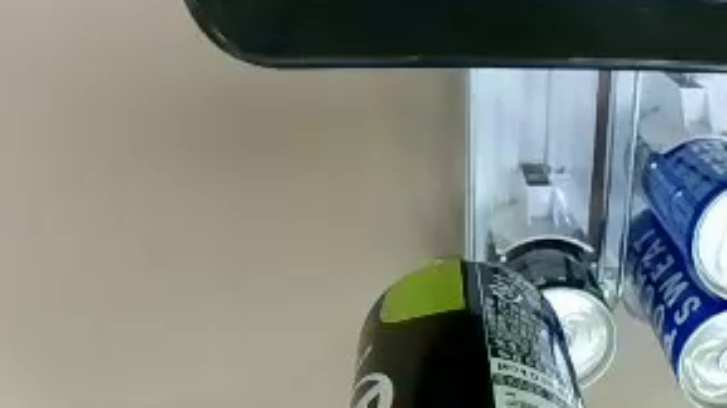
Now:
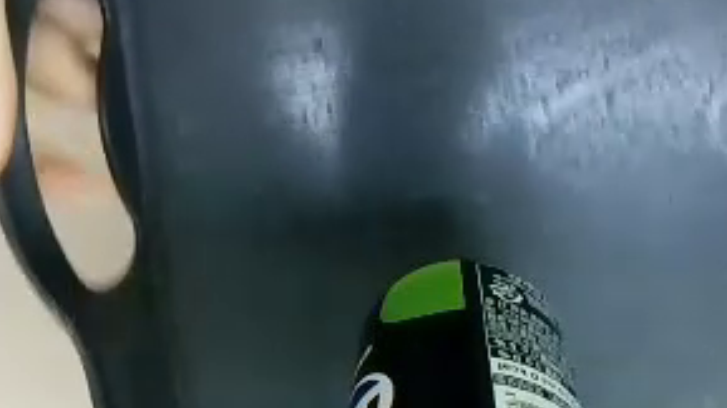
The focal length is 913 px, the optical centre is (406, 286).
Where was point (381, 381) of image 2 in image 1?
on the gripper
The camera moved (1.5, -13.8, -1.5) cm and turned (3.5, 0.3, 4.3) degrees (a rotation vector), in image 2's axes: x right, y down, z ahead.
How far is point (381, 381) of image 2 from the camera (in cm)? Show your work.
Same point in image 1: it moves with the camera, so can't triangulate
Depth by eye ≈ 17.3 cm
